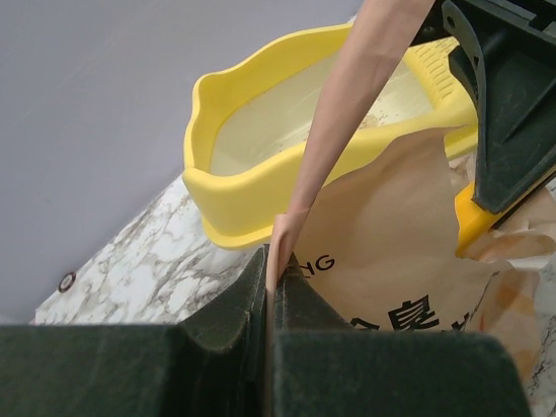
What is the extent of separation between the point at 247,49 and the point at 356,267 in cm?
63.2

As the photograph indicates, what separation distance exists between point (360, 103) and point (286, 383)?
0.288 ft

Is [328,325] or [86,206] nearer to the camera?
[328,325]

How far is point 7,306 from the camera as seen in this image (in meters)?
0.72

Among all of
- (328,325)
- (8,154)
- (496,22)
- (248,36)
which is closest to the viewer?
(328,325)

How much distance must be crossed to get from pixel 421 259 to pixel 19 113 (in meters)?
0.63

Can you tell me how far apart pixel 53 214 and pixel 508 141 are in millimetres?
695

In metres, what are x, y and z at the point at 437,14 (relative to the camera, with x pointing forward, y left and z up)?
(0.263, -0.108, 0.132)

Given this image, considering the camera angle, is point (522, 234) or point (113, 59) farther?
point (113, 59)

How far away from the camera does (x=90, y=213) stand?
0.71 metres

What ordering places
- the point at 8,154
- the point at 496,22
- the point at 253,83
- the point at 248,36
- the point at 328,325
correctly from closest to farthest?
the point at 328,325 → the point at 496,22 → the point at 253,83 → the point at 8,154 → the point at 248,36

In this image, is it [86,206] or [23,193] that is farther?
[86,206]

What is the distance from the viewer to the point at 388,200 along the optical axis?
147 millimetres

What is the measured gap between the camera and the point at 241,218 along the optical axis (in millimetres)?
405

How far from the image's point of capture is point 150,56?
2.083 feet

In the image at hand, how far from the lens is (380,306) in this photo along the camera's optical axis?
0.17 meters

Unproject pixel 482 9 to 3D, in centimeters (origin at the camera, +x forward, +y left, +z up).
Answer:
(20.2, -10.7, 10.5)

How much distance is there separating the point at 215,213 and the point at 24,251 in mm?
464

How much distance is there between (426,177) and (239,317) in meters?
0.09

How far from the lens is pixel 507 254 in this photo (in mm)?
208

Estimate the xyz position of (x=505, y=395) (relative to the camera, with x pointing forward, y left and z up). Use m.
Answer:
(0.030, -0.018, -0.015)

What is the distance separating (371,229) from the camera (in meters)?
0.15

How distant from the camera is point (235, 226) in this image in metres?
0.41
